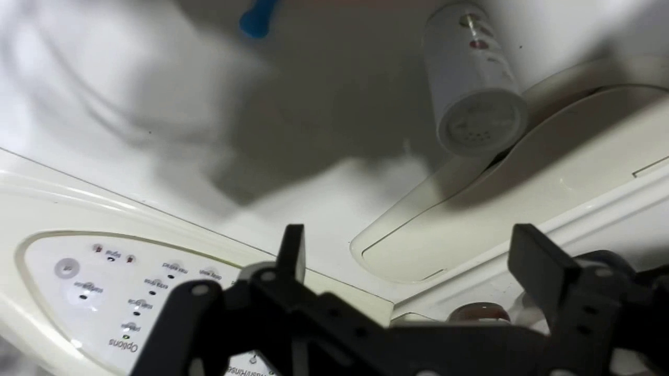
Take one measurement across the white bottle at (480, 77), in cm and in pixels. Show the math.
Actual size ~ 4.0 cm
Edges: (429, 86), (512, 72)
Size in the image = sqrt((512 - 429)**2 + (86 - 72)**2) = 84 px
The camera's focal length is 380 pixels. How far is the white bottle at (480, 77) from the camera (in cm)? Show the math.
Distance = focal length * actual size / size in the image = 380 * 4.0 / 84 = 18.1 cm
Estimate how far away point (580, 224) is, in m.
0.38
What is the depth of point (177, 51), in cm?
25.7
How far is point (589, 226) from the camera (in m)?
0.38
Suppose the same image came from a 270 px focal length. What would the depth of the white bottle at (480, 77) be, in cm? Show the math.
Distance = focal length * actual size / size in the image = 270 * 4.0 / 84 = 12.9 cm
